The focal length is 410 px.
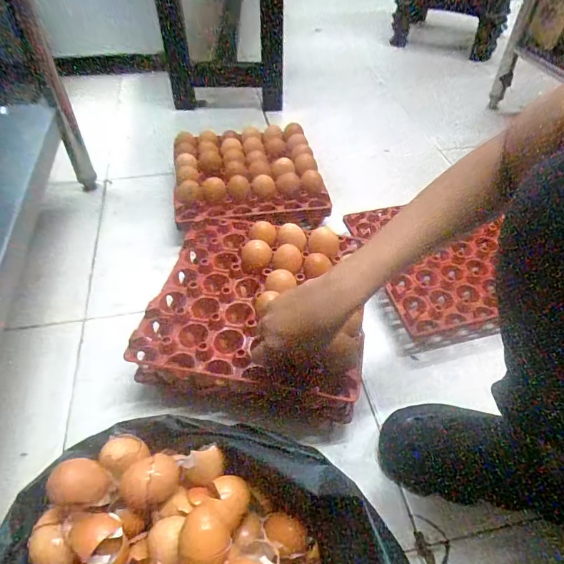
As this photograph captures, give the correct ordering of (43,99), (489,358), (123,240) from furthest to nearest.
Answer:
(123,240) > (43,99) > (489,358)

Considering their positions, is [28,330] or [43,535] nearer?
[43,535]

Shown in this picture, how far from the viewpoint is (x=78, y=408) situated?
54.3cm

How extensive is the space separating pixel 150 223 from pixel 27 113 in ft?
0.921

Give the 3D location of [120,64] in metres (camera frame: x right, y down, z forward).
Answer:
(-0.453, -0.610, 1.189)

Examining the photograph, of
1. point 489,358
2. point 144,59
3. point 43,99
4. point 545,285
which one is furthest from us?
point 144,59

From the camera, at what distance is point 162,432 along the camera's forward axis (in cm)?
42.3

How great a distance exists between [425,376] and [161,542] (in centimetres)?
40.3

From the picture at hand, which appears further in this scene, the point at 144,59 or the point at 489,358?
the point at 144,59

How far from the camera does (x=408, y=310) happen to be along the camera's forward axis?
62.9 centimetres

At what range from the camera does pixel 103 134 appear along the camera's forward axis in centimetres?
116.6

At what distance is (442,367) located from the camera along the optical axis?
60.3cm

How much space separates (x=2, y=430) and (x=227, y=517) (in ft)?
1.148

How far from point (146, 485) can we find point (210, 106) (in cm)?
101.9

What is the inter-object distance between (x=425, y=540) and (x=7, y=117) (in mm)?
888

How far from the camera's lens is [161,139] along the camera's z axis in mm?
1225

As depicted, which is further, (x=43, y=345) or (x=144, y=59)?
(x=144, y=59)

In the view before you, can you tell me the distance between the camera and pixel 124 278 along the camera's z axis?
0.866m

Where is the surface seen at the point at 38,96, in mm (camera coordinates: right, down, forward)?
(-408, -311, 713)

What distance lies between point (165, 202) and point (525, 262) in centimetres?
74.5

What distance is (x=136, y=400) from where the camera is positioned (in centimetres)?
56.1

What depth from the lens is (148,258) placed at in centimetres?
88.4

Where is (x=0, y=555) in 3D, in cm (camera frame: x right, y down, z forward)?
(-23.4, 22.8, 34.5)
